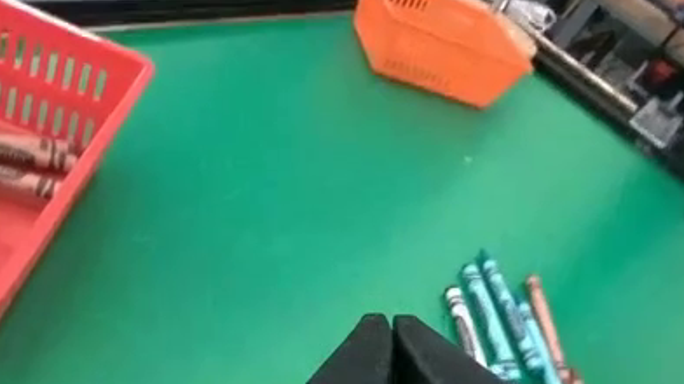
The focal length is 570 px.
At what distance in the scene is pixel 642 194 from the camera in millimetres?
605

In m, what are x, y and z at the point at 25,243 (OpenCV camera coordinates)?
(-0.094, 0.015, 0.165)

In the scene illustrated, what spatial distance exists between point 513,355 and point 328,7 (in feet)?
1.35

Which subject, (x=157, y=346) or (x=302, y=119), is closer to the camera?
(x=157, y=346)

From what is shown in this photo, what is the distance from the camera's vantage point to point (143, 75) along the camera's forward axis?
24.8cm

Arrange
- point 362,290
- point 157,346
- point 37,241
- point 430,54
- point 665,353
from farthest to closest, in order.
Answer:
point 430,54 > point 665,353 > point 362,290 > point 157,346 > point 37,241

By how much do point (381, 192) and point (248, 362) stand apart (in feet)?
0.58

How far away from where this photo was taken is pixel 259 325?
0.25 meters

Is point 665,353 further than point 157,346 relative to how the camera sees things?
Yes

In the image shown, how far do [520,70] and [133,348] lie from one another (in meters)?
0.43

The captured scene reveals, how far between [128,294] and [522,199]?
0.33 meters

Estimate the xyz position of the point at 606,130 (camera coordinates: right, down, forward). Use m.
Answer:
(0.334, -0.077, 0.722)

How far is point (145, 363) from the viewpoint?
0.698 ft

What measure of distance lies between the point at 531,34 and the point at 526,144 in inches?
11.10

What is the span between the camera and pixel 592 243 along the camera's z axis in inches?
18.24

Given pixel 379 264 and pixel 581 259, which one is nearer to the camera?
pixel 379 264

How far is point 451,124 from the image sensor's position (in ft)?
1.70

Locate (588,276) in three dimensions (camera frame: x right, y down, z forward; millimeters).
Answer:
(185, 64, 419)

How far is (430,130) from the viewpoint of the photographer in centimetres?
49.1

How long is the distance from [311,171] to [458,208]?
115 mm

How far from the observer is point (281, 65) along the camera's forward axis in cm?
46.0

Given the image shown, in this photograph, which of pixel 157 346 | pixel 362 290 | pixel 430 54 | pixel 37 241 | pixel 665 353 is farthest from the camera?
pixel 430 54

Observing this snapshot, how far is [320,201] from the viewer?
0.34 meters
